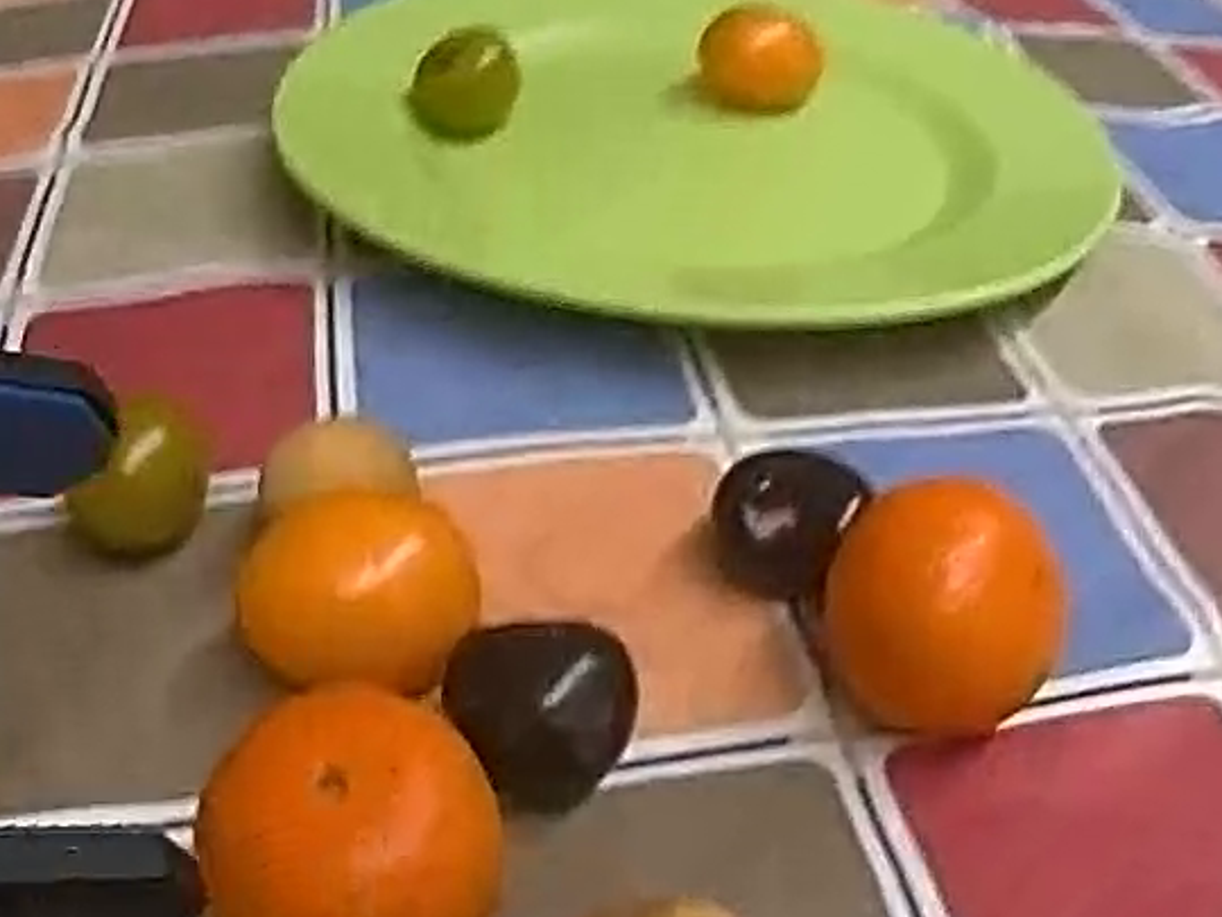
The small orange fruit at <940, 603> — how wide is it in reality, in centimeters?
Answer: My estimate is 3.8 cm.
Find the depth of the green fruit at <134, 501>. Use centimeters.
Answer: Roughly 22.5 cm from the viewpoint.
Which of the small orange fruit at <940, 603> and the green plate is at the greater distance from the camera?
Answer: I'd go with the green plate.
